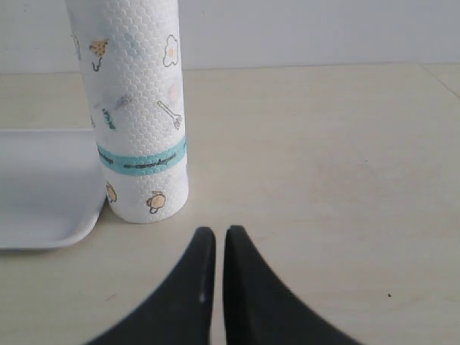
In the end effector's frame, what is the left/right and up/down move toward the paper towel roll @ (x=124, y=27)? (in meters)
You'd move 0.067 meters left and 0.063 meters up.
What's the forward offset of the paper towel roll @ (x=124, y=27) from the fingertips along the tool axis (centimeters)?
Looks like 17.7 centimeters.
